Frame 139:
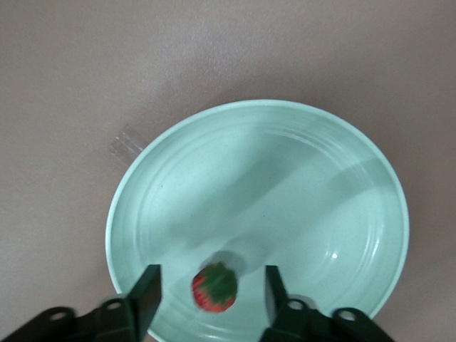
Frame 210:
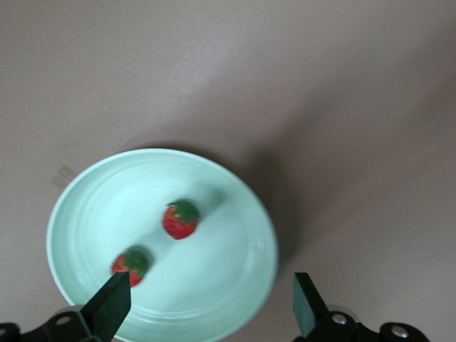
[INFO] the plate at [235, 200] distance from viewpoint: 24 centimeters.
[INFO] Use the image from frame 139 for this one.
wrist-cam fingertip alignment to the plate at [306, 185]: Right: 6 centimeters, up: 5 centimeters.
